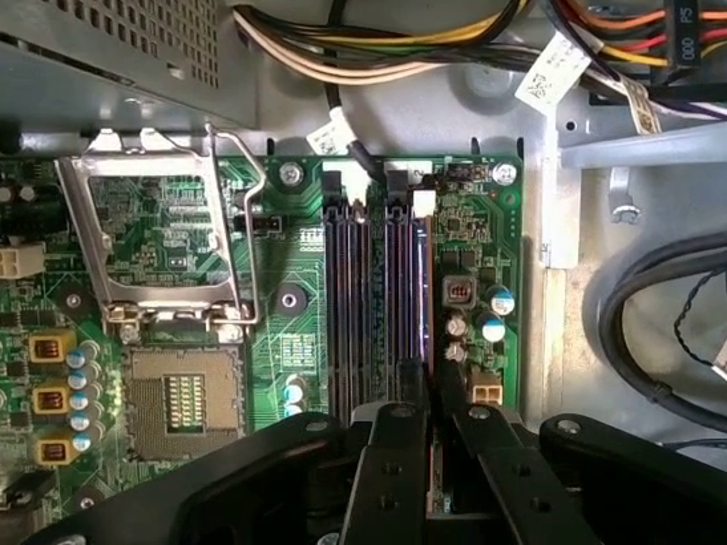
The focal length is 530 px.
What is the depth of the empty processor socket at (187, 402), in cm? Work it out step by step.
Real size ≈ 4.0 cm
Edge pixels: (128, 404), (243, 401)
Size in pixels = √((243 − 128)² + (404 − 401)²) = 115 px
Distance from the camera = focal length × real size / size in pixels = 530 × 4.0 / 115 = 18.4 cm
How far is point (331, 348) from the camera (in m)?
0.177
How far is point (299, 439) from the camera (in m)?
0.103
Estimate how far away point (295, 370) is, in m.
0.184
